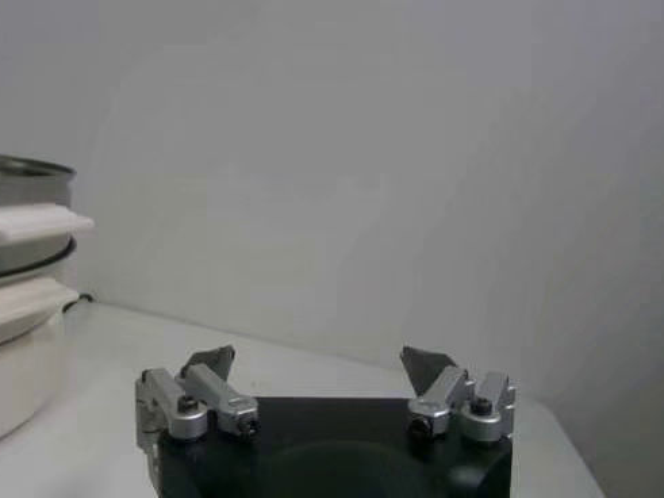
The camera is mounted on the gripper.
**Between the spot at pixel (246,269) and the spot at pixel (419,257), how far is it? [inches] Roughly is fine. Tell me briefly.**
Somewhere around 9 inches.

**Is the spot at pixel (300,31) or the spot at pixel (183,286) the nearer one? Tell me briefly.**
That's the spot at pixel (300,31).

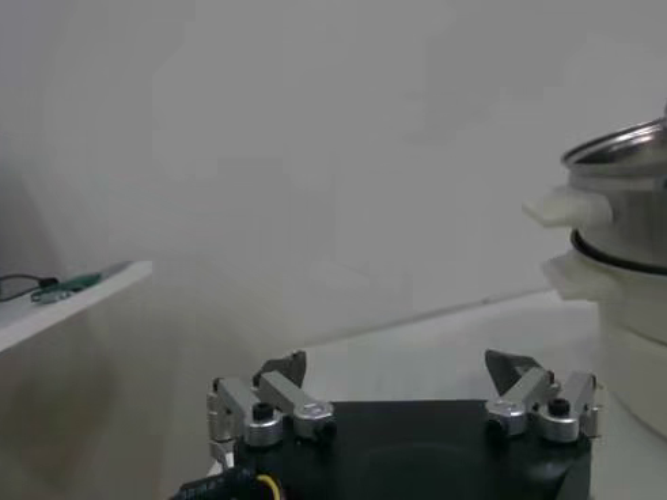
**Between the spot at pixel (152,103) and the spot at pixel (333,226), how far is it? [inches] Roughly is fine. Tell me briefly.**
Somewhere around 13 inches.

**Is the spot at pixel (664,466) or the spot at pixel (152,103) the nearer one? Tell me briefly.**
That's the spot at pixel (664,466).

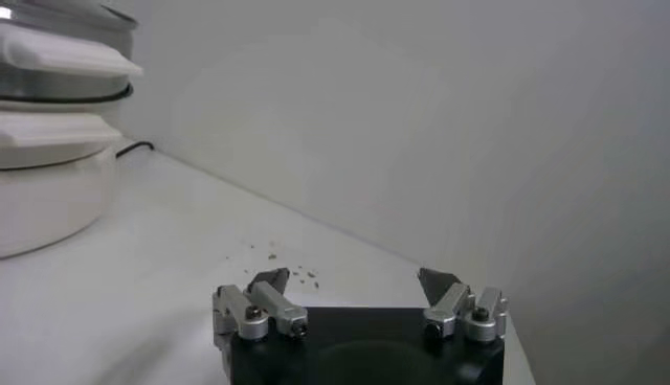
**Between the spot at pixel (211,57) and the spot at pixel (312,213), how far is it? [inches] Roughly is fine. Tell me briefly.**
Somewhere around 12 inches.

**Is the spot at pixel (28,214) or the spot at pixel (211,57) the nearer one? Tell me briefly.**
That's the spot at pixel (28,214).

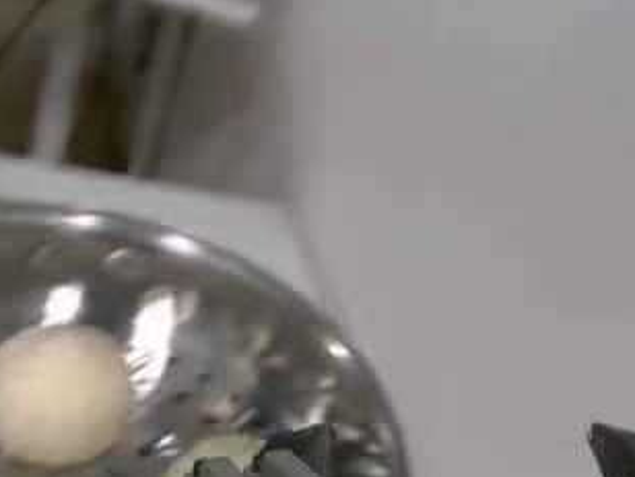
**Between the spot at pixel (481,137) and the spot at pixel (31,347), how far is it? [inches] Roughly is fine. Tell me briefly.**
Somewhere around 16 inches.

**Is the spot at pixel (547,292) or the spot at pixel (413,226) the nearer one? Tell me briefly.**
That's the spot at pixel (547,292).

